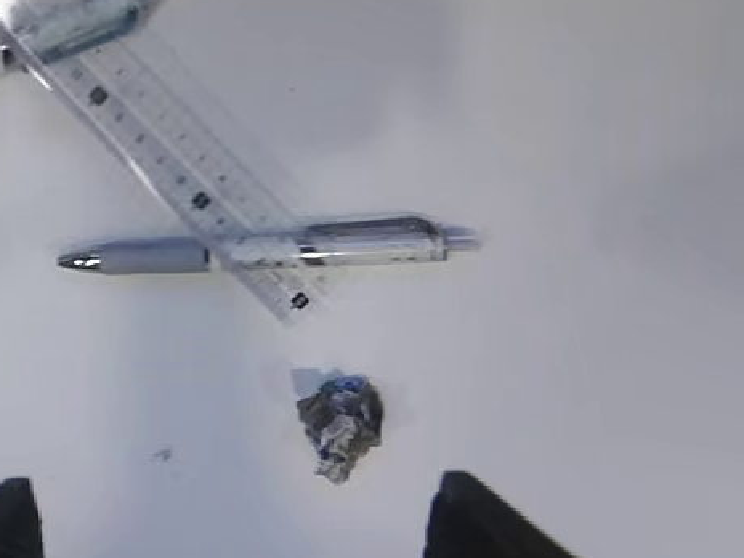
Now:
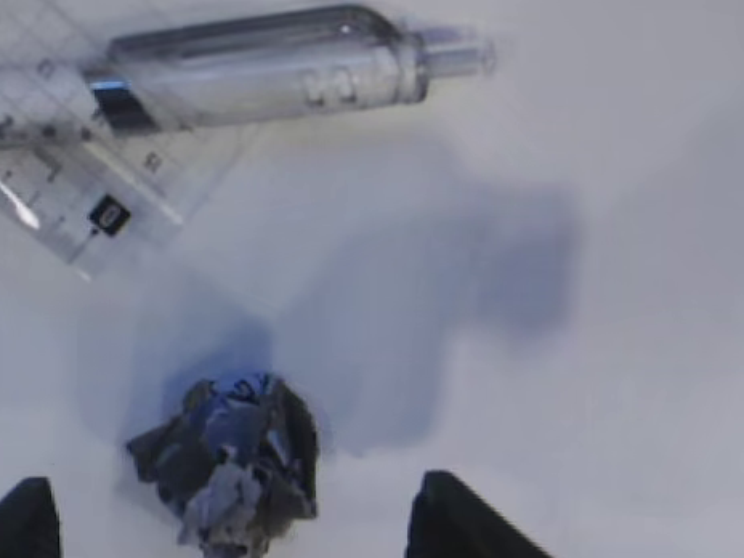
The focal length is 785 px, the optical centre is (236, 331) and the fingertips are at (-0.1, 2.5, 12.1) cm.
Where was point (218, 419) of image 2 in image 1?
[338, 397]
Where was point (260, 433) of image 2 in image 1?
[357, 405]
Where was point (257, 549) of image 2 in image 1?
[350, 460]
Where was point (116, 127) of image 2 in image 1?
[307, 263]
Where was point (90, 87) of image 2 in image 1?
[299, 246]
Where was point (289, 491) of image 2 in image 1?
[368, 434]
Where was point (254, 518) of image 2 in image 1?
[351, 439]
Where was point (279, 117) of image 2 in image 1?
[379, 264]
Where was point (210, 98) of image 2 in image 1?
[349, 254]
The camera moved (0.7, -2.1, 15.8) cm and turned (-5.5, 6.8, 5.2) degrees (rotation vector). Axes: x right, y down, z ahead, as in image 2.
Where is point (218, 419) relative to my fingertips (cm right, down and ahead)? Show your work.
Match in image 1: (338, 397)
Lens distortion: small
Without the rotation = (338, 397) rotated by (5.5, -6.8, -5.2) degrees = (246, 316)
Shift in y = 316 - 419 = -103 px
Pixels from centre = 316 - 331 = -15 px
Depth = (focal length * move down - pixels from centre * move ahead) / shift = (785 * (-2.1) - (-15) * 15.8) / (-103) = (-1648.5 - (-237)) / (-103) = -1411.5 / (-103) = 13.7 cm
Right of the camera = (x - centre x) * depth / focal length = (218 - 236) * 13.7 / 785 = -0.3 cm
Down from the camera = (y - centre y) * depth / focal length = (419 - 331) * 13.7 / 785 = 1.5 cm
From the fingertips = (right, down, depth) - fingertips = (-0.3, 1.5, 13.7) - (-0.1, 2.5, 12.1) = (-0.2, -1.0, 1.6) cm
If I closed now, would that point be between the fingertips? no
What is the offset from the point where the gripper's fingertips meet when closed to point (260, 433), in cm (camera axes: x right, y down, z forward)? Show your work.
Match in image 1: (357, 405)
Lens distortion: small
Without the rotation = (357, 405) rotated by (5.5, -6.8, -5.2) degrees = (265, 322)
Shift in y = 322 - 433 = -111 px
Pixels from centre = 322 - 331 = -9 px
Depth = (focal length * move down - pixels from centre * move ahead) / shift = (785 * (-2.1) - (-9) * 15.8) / (-111) = (-1648.5 - (-142.2)) / (-111) = -1506.3 / (-111) = 13.6 cm
Right of the camera = (x - centre x) * depth / focal length = (260 - 236) * 13.6 / 785 = 0.4 cm
Down from the camera = (y - centre y) * depth / focal length = (433 - 331) * 13.6 / 785 = 1.8 cm
From the fingertips = (right, down, depth) - fingertips = (0.4, 1.8, 13.6) - (-0.1, 2.5, 12.1) = (0.5, -0.7, 1.5) cm
If I closed now, would that point be between the fingertips? no
